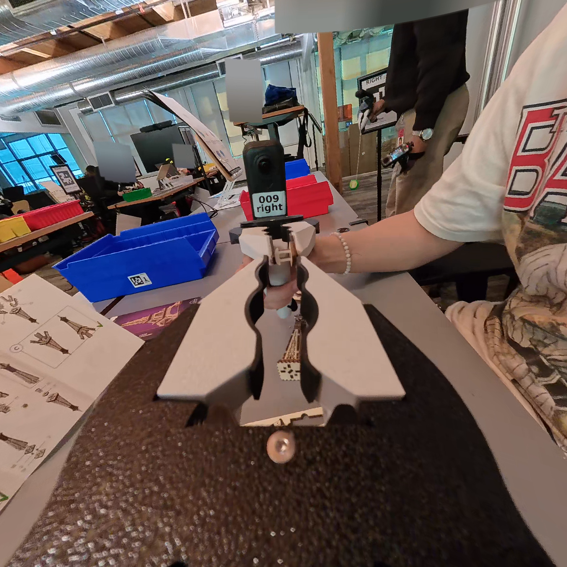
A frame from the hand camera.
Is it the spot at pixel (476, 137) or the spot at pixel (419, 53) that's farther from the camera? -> The spot at pixel (419, 53).
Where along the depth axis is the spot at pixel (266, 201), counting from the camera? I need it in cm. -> Approximately 28.9 centimeters.
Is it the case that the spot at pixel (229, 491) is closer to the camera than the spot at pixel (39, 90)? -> Yes.
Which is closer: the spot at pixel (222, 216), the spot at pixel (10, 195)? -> The spot at pixel (222, 216).
